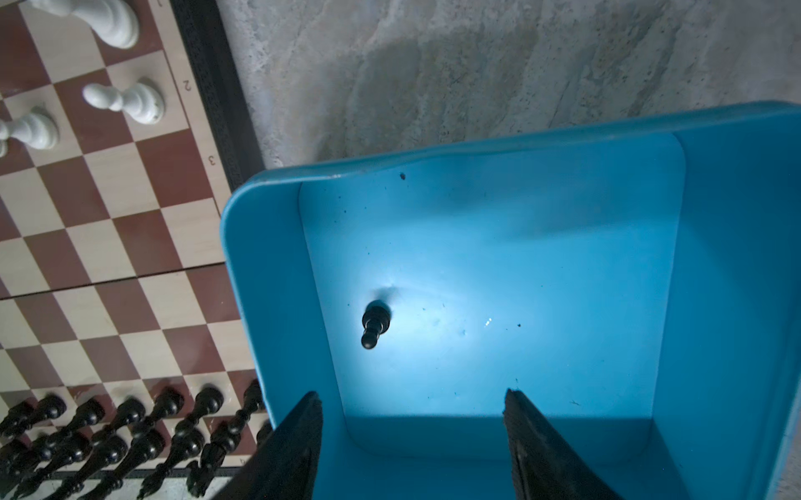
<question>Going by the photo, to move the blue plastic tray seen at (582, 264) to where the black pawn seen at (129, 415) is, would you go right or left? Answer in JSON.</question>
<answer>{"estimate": "left"}</answer>
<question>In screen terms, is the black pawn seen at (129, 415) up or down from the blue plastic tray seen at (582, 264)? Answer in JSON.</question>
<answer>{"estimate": "down"}</answer>
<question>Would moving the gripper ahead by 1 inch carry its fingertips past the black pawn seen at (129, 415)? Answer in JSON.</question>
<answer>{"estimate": false}</answer>
